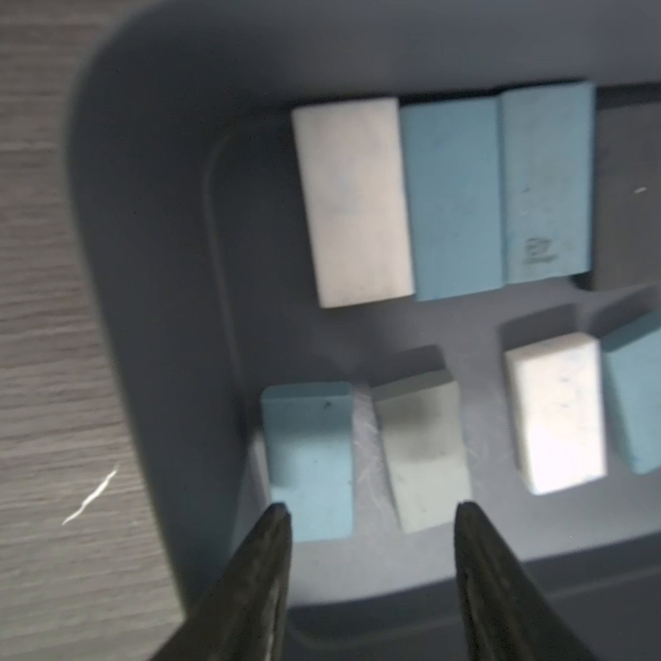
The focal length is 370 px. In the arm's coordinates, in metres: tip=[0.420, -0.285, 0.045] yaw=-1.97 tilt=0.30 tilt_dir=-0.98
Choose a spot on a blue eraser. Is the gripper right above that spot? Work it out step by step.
Blue eraser: pixel (308, 458)
Where the gripper would land: (357, 488)
Gap right in the image ~ -0.014 m
Gap up in the image ~ 0.010 m
Image right, in the arm's axes = (cos(yaw), sin(yaw)) = (cos(-1.97), sin(-1.97)) = (-0.389, -0.921)
Image up, in the arm's axes = (-sin(yaw), cos(yaw)) = (0.921, -0.389)
Move = gap right * image right + gap up * image up = -0.014 * (-0.389, -0.921) + 0.010 * (0.921, -0.389) = (0.015, 0.009) m
Target = tip + move = (0.420, -0.285) + (0.015, 0.009) = (0.435, -0.276) m
Distance to move = sqrt(0.015**2 + 0.009**2) = 0.017 m
Lined up (within 0.02 m)? 0.017 < 0.02, so yes
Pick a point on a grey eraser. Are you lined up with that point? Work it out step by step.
Grey eraser: pixel (423, 452)
Where the gripper would land: (357, 488)
Gap right in the image ~ 0.021 m
Gap up in the image ~ 0.008 m
Image right, in the arm's axes = (cos(yaw), sin(yaw)) = (cos(-1.97), sin(-1.97)) = (-0.389, -0.921)
Image up, in the arm's axes = (-sin(yaw), cos(yaw)) = (0.921, -0.389)
Move = gap right * image right + gap up * image up = 0.021 * (-0.389, -0.921) + 0.008 * (0.921, -0.389) = (-0.001, -0.022) m
Target = tip + move = (0.420, -0.285) + (-0.001, -0.022) = (0.419, -0.307) m
Distance to move = sqrt((-0.001)**2 + (-0.022)**2) = 0.022 m
Lined up (within 0.02 m)? 0.022 >= 0.02, so no
